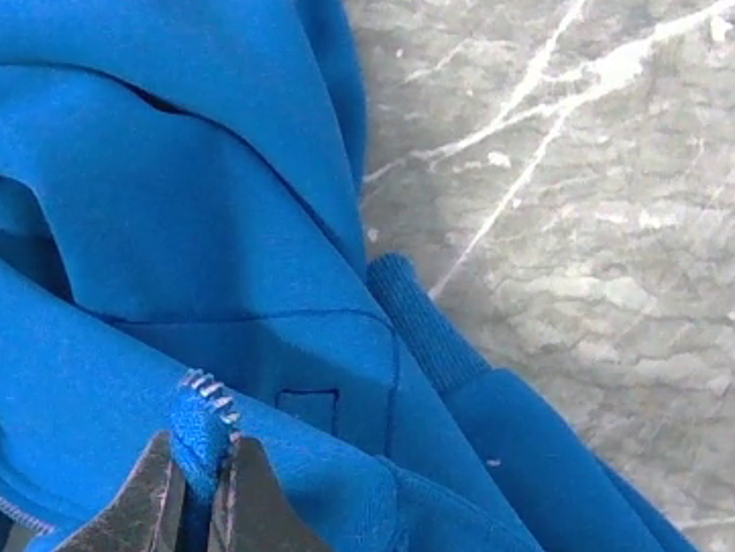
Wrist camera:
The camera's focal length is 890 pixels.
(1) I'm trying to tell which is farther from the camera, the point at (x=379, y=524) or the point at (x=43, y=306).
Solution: The point at (x=43, y=306)
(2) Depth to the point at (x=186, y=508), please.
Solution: 0.105 m
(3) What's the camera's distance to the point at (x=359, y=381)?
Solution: 0.276 m
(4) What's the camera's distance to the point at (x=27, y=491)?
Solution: 0.273 m
